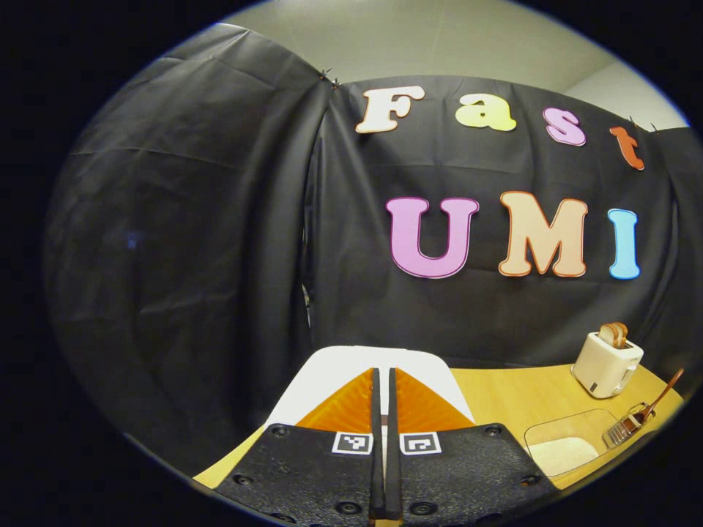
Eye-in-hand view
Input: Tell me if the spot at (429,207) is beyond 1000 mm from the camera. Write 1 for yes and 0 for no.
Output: 0
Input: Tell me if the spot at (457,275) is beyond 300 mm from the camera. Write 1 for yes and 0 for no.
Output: 1
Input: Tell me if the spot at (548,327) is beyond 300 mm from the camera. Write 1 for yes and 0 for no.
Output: 1
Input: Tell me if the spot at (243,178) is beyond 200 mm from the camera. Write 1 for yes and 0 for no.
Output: 1
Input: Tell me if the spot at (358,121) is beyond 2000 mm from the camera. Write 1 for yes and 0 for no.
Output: 0
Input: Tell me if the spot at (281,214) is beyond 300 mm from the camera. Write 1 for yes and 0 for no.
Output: 1
